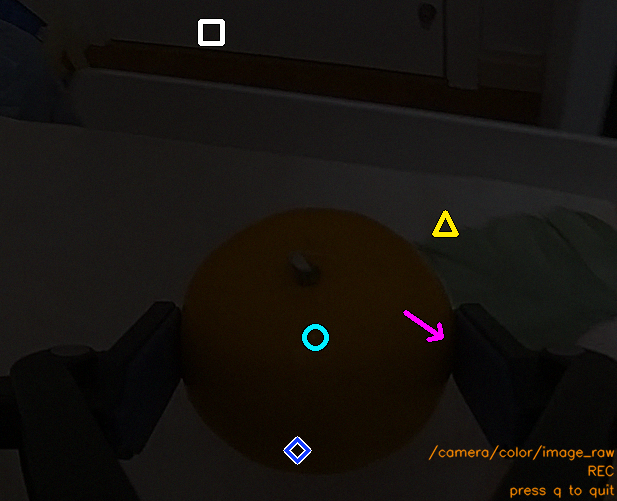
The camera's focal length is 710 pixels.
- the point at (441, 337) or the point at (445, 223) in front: the point at (441, 337)
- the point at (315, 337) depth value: 11.7 centimeters
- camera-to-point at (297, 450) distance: 12.3 centimeters
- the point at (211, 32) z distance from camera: 141.2 centimeters
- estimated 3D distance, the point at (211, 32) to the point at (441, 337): 138.4 centimeters
